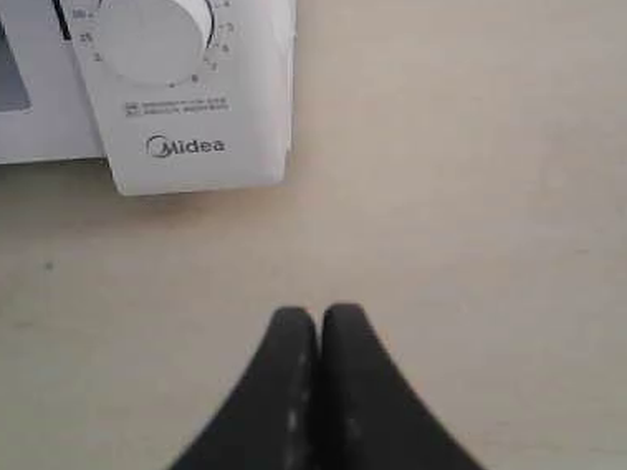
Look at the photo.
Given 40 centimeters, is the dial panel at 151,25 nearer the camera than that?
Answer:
Yes.
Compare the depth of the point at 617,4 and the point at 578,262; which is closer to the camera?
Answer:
The point at 578,262.
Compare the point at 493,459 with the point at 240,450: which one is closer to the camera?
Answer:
The point at 240,450.
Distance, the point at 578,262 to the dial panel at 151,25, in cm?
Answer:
~20.5 centimeters.
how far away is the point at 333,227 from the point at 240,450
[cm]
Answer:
~30.8 centimeters.
